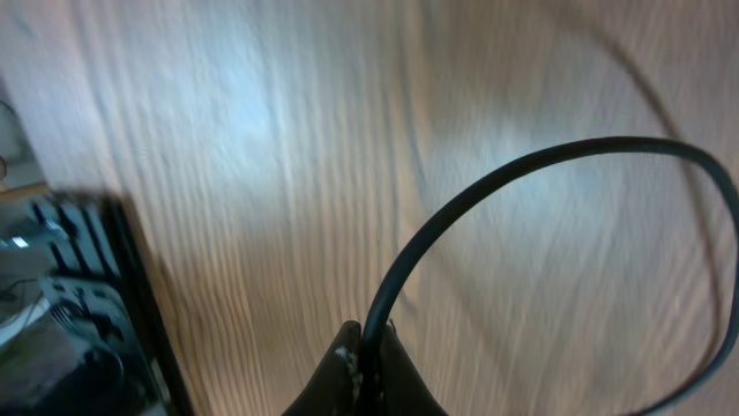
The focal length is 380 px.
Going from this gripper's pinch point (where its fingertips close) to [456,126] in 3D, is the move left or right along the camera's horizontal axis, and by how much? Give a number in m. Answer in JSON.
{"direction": "right", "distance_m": 0.043}

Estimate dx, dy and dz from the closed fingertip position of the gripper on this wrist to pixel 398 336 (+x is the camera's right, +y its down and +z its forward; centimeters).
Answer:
(2.0, 5.3, 15.7)

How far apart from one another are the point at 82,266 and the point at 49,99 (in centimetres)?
11.1

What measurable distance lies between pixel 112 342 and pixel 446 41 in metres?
0.31

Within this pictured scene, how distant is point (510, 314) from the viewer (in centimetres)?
22.5

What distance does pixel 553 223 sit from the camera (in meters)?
0.20

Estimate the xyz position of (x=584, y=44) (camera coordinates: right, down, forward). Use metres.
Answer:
(0.091, -0.070, 0.158)

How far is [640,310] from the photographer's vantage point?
0.20 metres

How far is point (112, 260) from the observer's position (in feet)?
0.83

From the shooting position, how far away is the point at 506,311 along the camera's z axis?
0.23 m

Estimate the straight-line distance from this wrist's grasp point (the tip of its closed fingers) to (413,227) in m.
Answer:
0.12

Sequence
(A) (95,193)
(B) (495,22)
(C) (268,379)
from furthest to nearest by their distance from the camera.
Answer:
1. (C) (268,379)
2. (A) (95,193)
3. (B) (495,22)

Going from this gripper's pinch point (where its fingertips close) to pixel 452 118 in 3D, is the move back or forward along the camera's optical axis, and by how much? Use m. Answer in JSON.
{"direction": "forward", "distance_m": 0.088}

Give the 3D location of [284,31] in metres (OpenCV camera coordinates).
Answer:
(-0.042, -0.087, 0.183)

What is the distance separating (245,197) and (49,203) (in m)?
0.14

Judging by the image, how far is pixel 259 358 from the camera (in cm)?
29.6

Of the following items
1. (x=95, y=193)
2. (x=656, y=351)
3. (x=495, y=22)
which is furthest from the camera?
(x=95, y=193)

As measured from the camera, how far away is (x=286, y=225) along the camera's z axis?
0.23 metres

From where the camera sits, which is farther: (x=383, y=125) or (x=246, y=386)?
(x=246, y=386)

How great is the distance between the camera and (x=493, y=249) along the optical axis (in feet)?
0.69

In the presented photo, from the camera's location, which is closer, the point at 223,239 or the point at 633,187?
the point at 633,187

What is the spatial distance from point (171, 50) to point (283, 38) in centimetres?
6.6

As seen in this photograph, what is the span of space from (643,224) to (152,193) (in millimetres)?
287

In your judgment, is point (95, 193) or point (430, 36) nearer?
point (430, 36)

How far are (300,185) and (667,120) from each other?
7.16 inches

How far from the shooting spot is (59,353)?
0.29m

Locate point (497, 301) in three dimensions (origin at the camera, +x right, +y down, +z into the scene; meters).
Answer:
(0.075, 0.055, 0.223)
